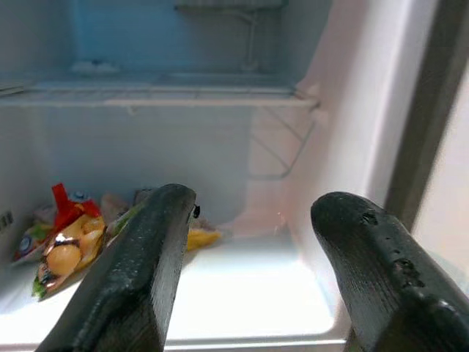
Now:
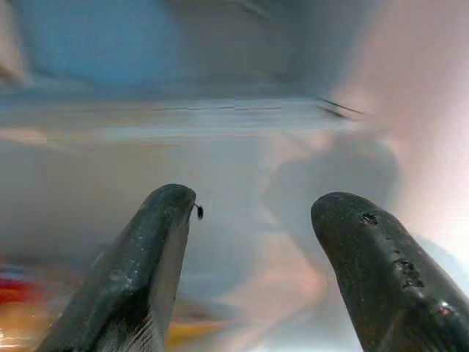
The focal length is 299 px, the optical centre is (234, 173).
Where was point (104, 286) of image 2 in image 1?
on the gripper
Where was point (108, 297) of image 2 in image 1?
on the gripper
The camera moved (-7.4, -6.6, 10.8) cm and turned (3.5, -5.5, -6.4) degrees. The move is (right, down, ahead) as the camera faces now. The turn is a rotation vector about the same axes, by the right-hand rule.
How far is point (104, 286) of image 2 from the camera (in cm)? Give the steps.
Same point in image 1: it moves with the camera, so can't triangulate
Estimated depth: about 5.6 cm
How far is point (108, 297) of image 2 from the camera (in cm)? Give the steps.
Same point in image 1: it moves with the camera, so can't triangulate
Estimated depth: about 5.4 cm
